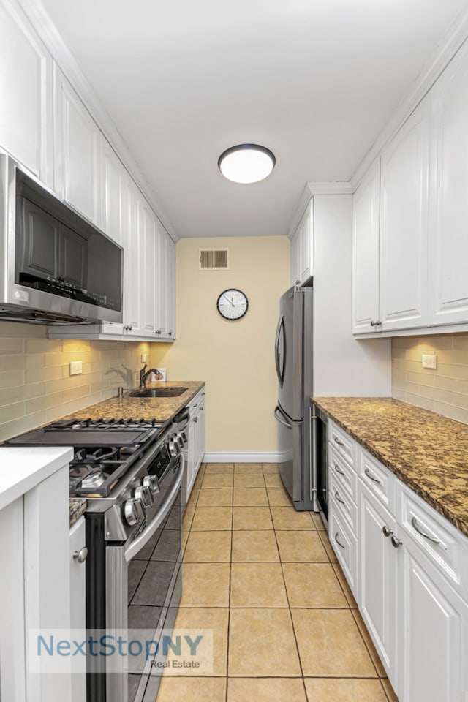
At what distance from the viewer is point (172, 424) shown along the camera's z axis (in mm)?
2043

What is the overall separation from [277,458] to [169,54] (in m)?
3.45

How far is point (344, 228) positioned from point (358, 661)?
257 centimetres

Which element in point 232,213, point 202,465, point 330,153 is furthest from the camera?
point 202,465

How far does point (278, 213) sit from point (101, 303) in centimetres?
222

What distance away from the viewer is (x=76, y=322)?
1.72 metres

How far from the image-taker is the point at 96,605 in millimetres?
923

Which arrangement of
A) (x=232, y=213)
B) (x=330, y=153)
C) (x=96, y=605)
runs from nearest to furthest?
(x=96, y=605) → (x=330, y=153) → (x=232, y=213)

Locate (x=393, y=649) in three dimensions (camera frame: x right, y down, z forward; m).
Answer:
(0.54, 1.02, 1.16)

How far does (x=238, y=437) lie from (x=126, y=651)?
290 centimetres

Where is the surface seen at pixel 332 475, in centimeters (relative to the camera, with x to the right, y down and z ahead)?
(60, 76, 208)

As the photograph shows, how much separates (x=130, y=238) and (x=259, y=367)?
6.71 feet

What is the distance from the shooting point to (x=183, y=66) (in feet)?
4.85

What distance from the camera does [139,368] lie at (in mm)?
3402

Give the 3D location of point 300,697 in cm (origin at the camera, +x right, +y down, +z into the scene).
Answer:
(25, 131, 129)

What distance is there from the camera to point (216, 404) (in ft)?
12.6

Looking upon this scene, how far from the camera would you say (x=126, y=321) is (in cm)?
219

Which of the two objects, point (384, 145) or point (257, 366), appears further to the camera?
point (257, 366)

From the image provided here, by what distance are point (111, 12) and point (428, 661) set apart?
2313mm

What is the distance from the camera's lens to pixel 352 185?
256 centimetres

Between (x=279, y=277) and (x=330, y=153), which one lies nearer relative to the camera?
(x=330, y=153)

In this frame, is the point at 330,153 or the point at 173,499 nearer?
the point at 173,499

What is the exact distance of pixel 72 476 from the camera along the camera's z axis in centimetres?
113
